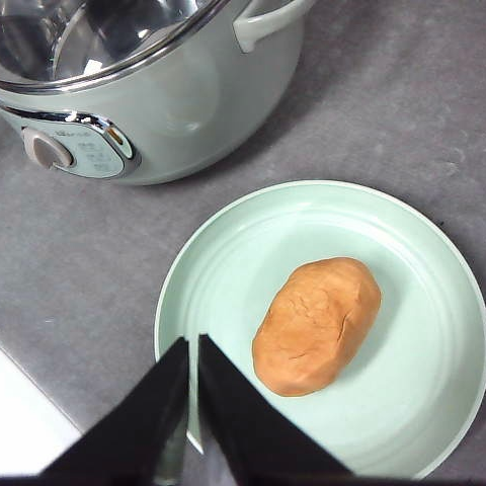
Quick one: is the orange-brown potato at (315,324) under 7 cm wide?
yes
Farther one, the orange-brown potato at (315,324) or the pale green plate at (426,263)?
the pale green plate
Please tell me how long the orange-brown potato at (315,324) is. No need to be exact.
about 9 cm
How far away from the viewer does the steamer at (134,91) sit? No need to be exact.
about 28 cm
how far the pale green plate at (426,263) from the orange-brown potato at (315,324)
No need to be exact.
about 10 cm
